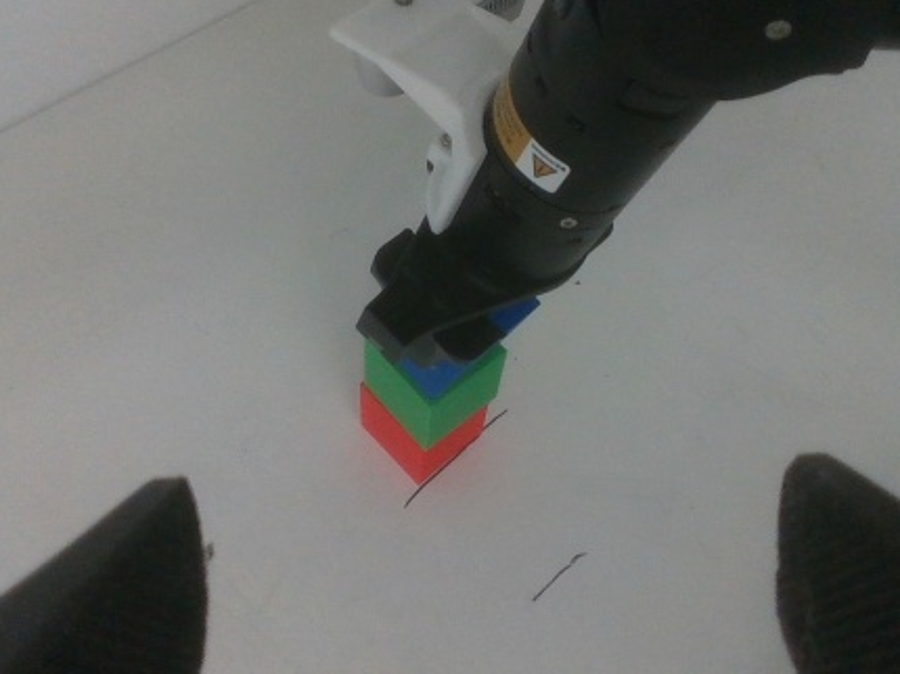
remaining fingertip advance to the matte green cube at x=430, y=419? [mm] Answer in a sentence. In the pointing direction, the distance still to close between the jaws and the matte green cube at x=430, y=419 is 299 mm.
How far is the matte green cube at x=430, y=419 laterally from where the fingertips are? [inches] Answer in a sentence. The side-to-side move that centers the gripper on the matte green cube at x=430, y=419 is 0.8 in to the left.
